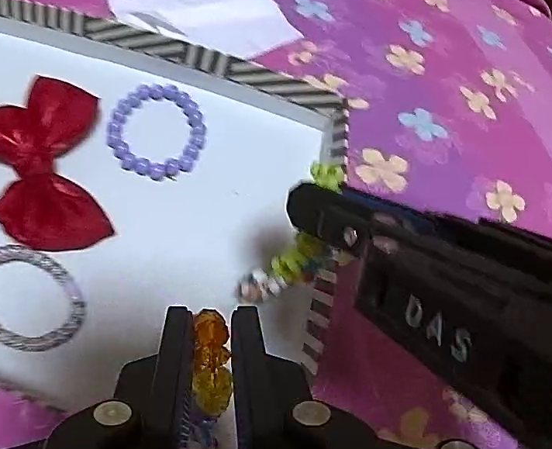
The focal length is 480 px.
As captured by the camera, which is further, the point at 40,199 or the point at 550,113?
the point at 550,113

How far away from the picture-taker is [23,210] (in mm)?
221

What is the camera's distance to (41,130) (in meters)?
0.24

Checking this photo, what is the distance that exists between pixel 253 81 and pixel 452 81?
0.733 feet

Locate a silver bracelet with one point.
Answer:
[29, 294]

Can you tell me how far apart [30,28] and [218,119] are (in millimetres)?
153

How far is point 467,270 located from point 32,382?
0.650ft

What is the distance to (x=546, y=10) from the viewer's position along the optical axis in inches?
23.73

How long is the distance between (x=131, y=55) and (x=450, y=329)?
0.920 ft

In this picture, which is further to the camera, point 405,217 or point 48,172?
point 48,172

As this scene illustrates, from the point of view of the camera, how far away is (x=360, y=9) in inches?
17.15

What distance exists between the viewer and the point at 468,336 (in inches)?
3.42

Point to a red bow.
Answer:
(39, 162)

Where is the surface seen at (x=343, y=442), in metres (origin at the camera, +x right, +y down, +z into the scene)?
(0.012, 0.036, 0.073)

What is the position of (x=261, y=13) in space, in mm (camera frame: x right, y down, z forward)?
(-9, -177, 374)

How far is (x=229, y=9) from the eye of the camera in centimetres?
36.3

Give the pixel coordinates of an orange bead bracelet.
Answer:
(212, 367)

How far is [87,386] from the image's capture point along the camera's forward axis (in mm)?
209

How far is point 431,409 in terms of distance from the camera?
0.26 m

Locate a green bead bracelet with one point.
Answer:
[291, 263]

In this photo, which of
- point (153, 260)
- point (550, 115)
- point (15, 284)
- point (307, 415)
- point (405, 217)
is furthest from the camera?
point (550, 115)

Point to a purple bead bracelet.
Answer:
(156, 130)

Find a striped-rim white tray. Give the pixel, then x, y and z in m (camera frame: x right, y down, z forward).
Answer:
(214, 61), at (-0.039, -0.106, 0.295)
